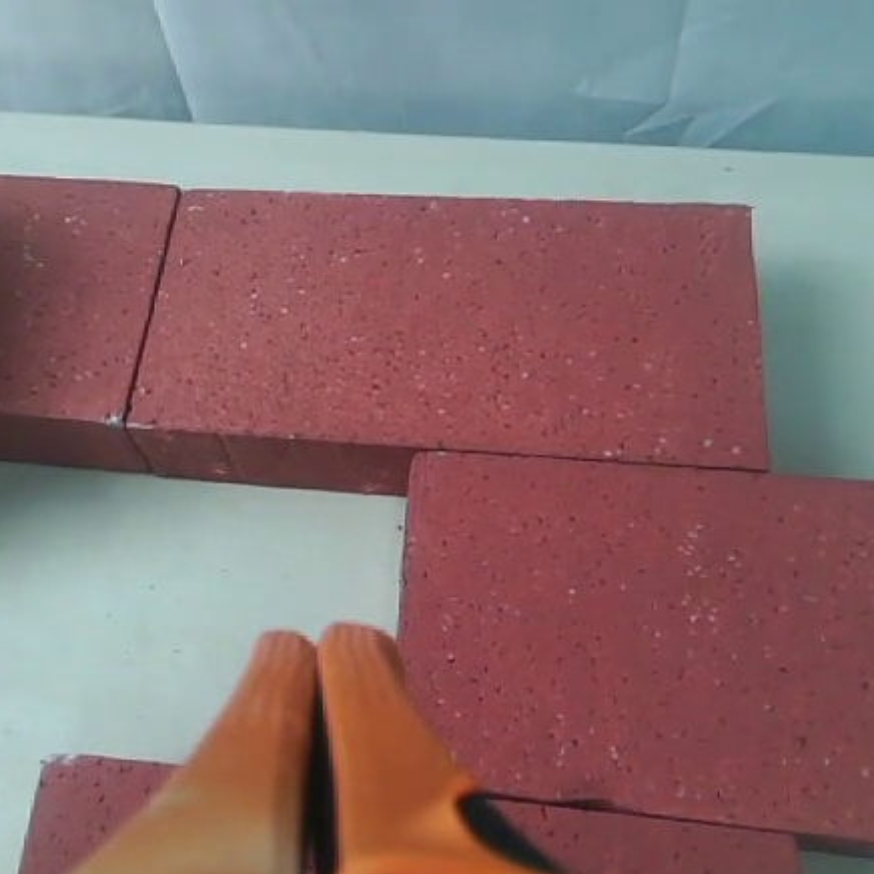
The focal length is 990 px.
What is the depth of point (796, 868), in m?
0.29
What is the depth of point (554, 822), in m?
0.30
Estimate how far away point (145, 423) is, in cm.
38.0
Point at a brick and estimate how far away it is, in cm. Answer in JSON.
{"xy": [710, 646], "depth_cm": 32.2}
